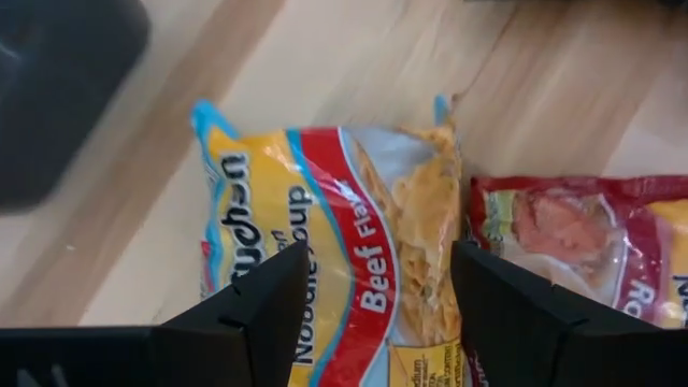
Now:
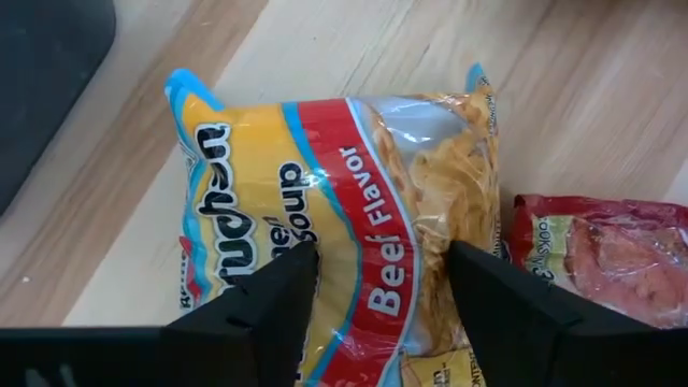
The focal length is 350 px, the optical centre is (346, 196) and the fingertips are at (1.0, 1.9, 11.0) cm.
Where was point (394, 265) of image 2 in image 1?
[379, 271]
